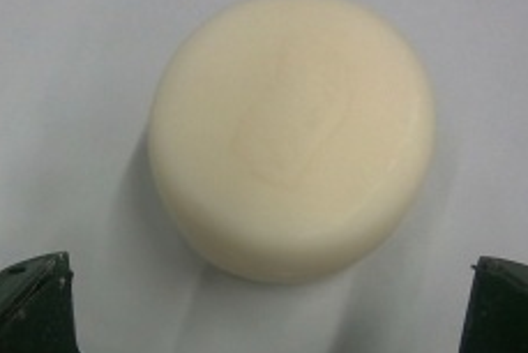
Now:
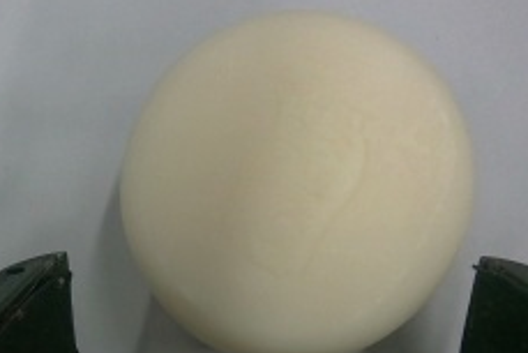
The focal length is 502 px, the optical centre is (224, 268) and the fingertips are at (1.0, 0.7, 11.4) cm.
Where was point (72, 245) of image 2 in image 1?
[102, 187]
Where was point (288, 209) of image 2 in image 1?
[285, 135]
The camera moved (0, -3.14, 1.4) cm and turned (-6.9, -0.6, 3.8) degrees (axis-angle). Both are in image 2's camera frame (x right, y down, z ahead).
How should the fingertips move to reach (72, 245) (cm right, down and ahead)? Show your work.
In image 1: (102, 187)
Lens distortion: small
With the camera's turn undone = (102, 187) rotated by (6.9, 0.6, -3.8) degrees = (97, 132)
Shift in y = 132 - 245 = -113 px
Pixels from centre = 132 - 268 = -136 px
Depth = (focal length * move down - pixels from centre * move ahead) / shift = (502 * (-3.14) - (-136) * 1.4) / (-113) = (-1576.28 - (-190.4)) / (-113) = -1385.88 / (-113) = 12.3 cm
Right of the camera = (x - centre x) * depth / focal length = (72 - 224) * 12.3 / 502 = -3.7 cm
Down from the camera = (y - centre y) * depth / focal length = (245 - 268) * 12.3 / 502 = -0.6 cm
Offset = (right, down, depth) - fingertips = (-3.7, -0.6, 12.3) - (1.0, 0.7, 11.4) = (-4.7, -1.3, 0.9) cm
Would the fingertips close on that exact spot? maybe
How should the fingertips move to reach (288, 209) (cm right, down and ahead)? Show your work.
In image 1: (285, 135)
Lens distortion: small
With the camera's turn undone = (285, 135) rotated by (6.9, 0.6, -3.8) degrees = (282, 63)
Shift in y = 63 - 209 = -146 px
Pixels from centre = 63 - 268 = -205 px
Depth = (focal length * move down - pixels from centre * move ahead) / shift = (502 * (-3.14) - (-205) * 1.4) / (-146) = (-1576.28 - (-287)) / (-146) = -1289.28 / (-146) = 8.8 cm
Right of the camera = (x - centre x) * depth / focal length = (288 - 224) * 8.8 / 502 = 1.1 cm
Down from the camera = (y - centre y) * depth / focal length = (209 - 268) * 8.8 / 502 = -1.0 cm
Offset = (right, down, depth) - fingertips = (1.1, -1.0, 8.8) - (1.0, 0.7, 11.4) = (0.1, -1.7, -2.6) cm
Would the fingertips close on that exact spot? no
